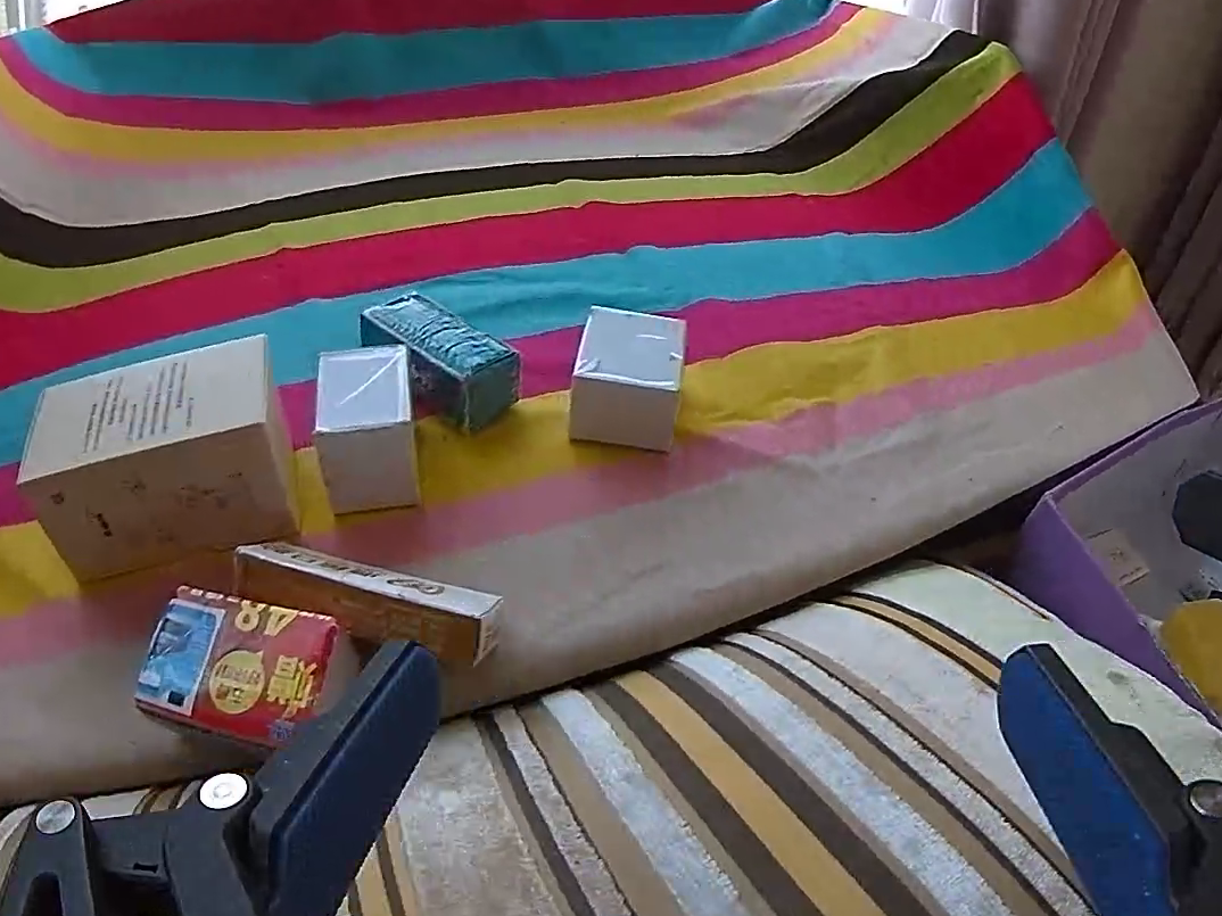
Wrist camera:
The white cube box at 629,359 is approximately 0.039 metres in width.
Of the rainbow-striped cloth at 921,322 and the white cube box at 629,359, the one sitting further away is the rainbow-striped cloth.
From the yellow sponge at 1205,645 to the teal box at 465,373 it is 0.386 metres.
